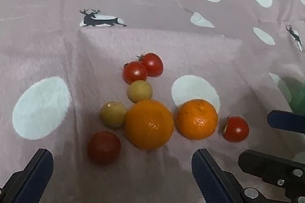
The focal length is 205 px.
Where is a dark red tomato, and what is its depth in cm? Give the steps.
Location: (104, 147)
Edges: (87, 148), (121, 148)
Span in the image = 121 - 87 = 34 px
Physical span ~ 3.0 cm
Distance from the camera = focal length * physical span / span in the image = 205 * 3.0 / 34 = 18.1 cm
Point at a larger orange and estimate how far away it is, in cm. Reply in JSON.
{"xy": [149, 124], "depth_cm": 17.1}
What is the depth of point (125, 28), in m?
0.27
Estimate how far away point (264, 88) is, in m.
0.24
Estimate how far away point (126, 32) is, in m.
0.27
